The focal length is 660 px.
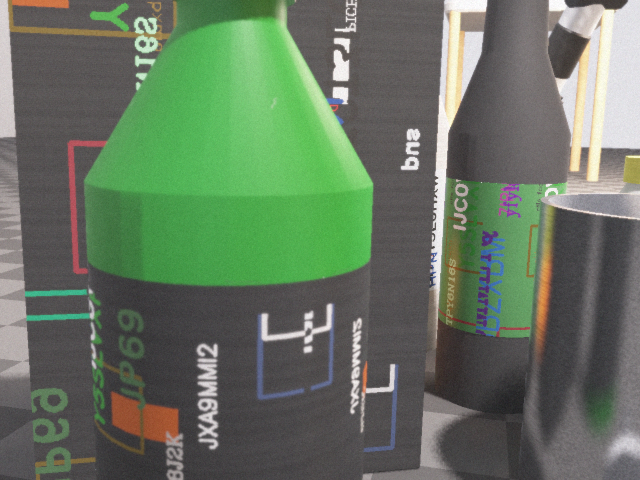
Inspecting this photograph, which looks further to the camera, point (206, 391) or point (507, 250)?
point (507, 250)

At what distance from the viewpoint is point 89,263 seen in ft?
0.497

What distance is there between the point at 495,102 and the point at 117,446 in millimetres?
236

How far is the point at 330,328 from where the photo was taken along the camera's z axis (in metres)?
0.146

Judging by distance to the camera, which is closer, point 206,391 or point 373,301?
point 206,391

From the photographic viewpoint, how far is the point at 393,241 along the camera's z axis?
25.6 centimetres

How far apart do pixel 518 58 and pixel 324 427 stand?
22.7 cm

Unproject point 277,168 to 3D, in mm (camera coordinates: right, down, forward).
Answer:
(-9, -15, 136)

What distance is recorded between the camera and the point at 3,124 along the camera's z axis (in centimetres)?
387.8

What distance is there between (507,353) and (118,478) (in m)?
0.223

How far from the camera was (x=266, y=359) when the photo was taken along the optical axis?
0.139 metres

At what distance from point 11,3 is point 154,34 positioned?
0.149 feet

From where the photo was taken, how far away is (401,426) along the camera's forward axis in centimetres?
27.2

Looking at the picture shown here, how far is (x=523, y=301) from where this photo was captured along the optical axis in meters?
0.321

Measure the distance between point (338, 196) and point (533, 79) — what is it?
0.206 m

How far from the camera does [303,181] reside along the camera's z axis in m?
0.137

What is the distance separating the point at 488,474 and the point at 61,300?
0.598 ft

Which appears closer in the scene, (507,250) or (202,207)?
(202,207)

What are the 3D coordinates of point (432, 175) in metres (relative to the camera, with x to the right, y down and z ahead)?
(0.043, -0.025, 0.255)

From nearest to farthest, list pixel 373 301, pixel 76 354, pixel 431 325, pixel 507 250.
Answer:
pixel 76 354 → pixel 373 301 → pixel 507 250 → pixel 431 325

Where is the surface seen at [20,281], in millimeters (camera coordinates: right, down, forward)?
(-258, 36, 571)

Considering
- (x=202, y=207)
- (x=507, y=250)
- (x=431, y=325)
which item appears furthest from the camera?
(x=431, y=325)

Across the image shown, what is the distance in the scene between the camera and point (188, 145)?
135 millimetres
